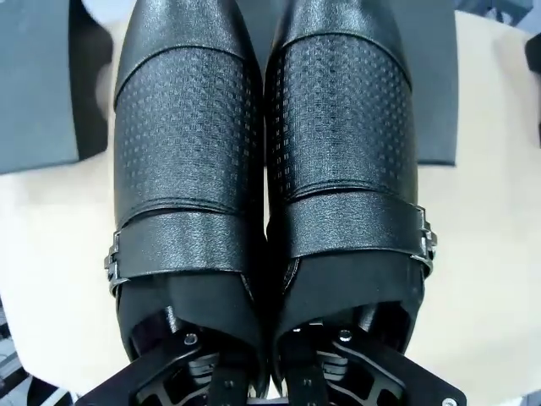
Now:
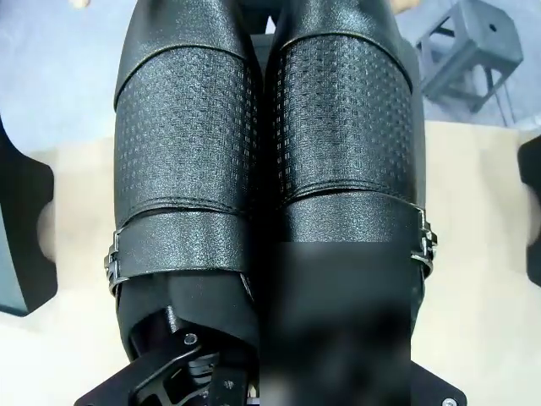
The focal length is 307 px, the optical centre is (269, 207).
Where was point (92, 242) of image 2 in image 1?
hidden
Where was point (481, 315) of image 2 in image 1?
[505, 175]
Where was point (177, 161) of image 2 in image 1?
moved
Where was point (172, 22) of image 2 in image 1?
moved
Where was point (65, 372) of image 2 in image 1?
[103, 239]
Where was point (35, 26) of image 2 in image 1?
out of view
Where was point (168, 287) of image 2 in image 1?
moved
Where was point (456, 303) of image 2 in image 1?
[483, 158]
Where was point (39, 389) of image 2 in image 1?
[68, 271]
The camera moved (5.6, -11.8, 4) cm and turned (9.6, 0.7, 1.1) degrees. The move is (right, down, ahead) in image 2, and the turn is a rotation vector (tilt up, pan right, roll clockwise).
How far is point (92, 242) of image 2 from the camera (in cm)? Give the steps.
Match in image 1: hidden, so can't triangulate
Depth ~ 31.5 cm
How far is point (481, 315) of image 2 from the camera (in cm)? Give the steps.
Match in image 1: (505, 175)
Lens distortion: too large to triangulate
Depth ~ 27.7 cm
